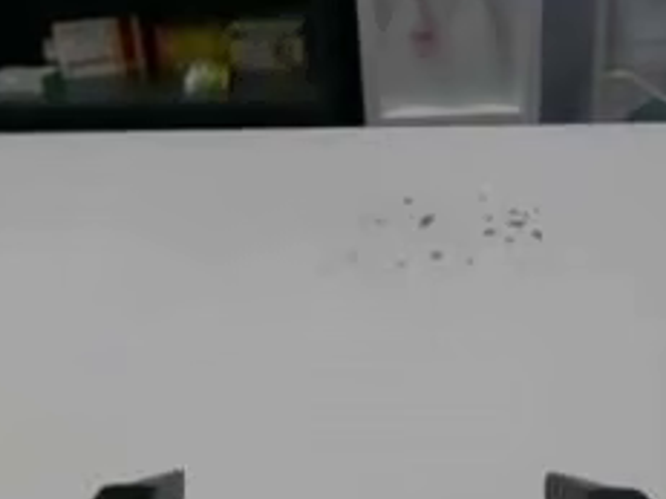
the spot at pixel (x=136, y=382) depth (from camera) (centimetres)	48
estimated depth of the spot at pixel (x=188, y=214) (centimetres)	64
camera depth of the spot at pixel (x=142, y=341) (centimetres)	52
distance from camera to the spot at pixel (x=456, y=217) (centimetres)	60
the spot at pixel (x=333, y=15) distance from lens (centimetres)	173
